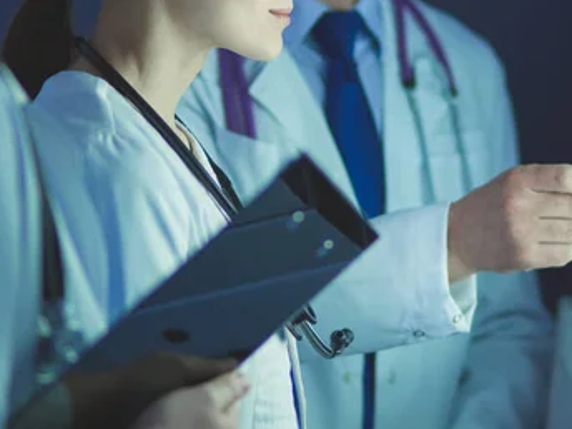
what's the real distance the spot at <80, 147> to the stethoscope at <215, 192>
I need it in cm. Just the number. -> 11.3
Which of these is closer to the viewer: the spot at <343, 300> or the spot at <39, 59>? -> spot at <39, 59>
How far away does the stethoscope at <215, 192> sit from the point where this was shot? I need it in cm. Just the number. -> 98.4
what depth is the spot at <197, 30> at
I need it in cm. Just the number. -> 98.6
